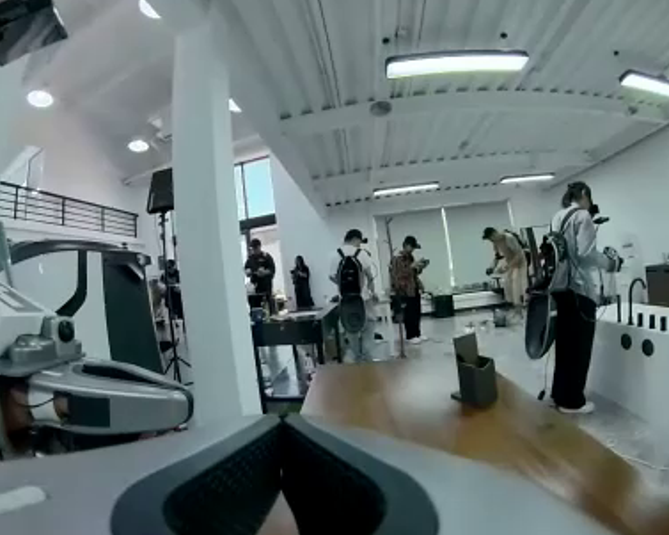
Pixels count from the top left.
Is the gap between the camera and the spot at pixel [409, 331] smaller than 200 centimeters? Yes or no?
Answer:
No
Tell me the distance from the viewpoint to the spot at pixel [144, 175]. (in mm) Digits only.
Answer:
6247
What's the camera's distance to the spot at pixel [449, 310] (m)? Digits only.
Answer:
5.395
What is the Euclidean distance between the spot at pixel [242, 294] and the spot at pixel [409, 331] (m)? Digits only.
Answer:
3.024
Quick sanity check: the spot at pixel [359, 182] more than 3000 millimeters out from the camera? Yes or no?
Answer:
Yes
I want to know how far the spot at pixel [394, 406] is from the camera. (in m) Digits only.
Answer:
0.650
